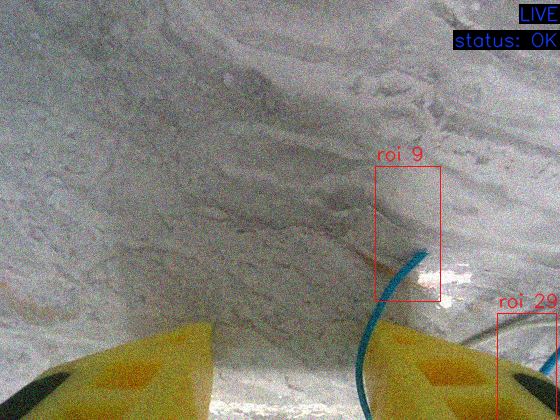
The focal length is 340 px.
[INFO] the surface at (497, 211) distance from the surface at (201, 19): 3.2 inches
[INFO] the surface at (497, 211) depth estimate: 3.2 inches
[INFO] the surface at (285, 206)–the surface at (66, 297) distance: 2.5 inches
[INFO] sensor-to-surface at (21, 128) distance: 3.0 inches
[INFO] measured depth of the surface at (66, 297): 3.5 inches
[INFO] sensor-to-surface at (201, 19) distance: 2.8 inches
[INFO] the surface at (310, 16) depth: 2.8 inches
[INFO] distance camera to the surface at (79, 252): 3.3 inches
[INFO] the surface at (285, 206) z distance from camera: 3.2 inches
